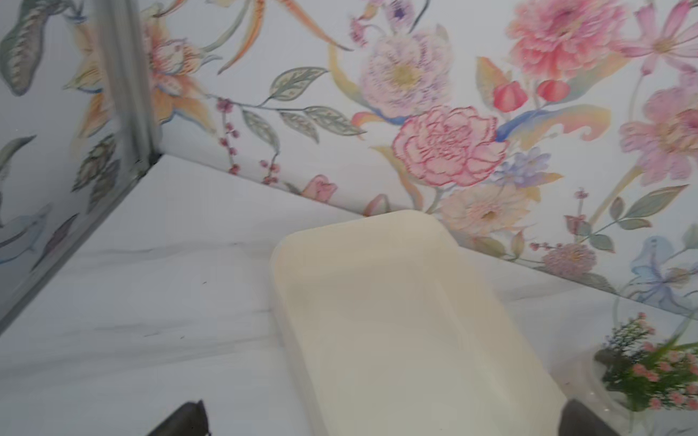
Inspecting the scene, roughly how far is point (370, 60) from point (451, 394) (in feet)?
1.31

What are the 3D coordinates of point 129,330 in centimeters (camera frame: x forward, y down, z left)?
(40.6, 11.2, 23.0)

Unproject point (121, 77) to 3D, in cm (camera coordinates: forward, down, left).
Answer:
(51.0, -17.5, 29.7)

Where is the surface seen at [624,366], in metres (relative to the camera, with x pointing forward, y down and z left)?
(0.365, 0.152, -0.302)

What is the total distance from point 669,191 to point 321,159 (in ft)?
1.68

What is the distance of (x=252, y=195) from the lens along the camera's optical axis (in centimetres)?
57.2

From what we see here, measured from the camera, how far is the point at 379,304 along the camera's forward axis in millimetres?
493

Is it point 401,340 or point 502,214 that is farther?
point 502,214

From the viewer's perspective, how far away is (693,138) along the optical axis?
1.389 ft

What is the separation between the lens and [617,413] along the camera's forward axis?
0.38m

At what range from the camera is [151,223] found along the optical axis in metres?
0.50

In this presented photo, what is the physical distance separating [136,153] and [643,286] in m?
0.88

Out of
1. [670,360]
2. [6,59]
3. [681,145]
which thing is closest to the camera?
[670,360]

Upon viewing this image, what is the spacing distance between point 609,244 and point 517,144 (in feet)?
0.82

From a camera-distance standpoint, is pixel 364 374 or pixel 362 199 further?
pixel 362 199

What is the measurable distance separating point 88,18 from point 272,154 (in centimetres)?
25.5

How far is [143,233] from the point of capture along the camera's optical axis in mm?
486

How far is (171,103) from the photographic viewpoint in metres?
0.55

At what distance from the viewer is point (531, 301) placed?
55.6 cm

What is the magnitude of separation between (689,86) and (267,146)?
1.829 feet

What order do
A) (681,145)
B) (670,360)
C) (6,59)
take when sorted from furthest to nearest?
(681,145), (6,59), (670,360)

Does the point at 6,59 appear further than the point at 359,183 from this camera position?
No

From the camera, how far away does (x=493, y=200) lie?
0.54m
